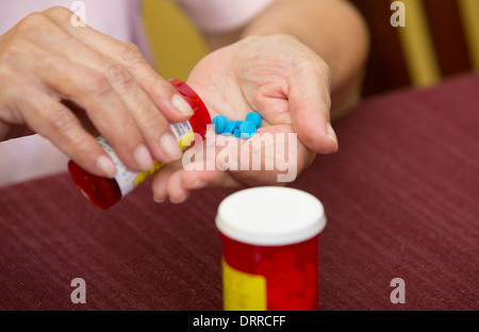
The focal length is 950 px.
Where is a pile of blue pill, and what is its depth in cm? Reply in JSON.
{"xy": [237, 126], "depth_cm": 49.8}
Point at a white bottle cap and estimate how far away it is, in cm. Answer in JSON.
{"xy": [270, 216], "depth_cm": 38.4}
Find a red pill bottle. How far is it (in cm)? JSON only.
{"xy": [132, 179], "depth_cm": 44.1}
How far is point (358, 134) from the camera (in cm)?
61.4
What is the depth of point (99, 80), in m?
0.42
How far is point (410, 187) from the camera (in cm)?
55.3
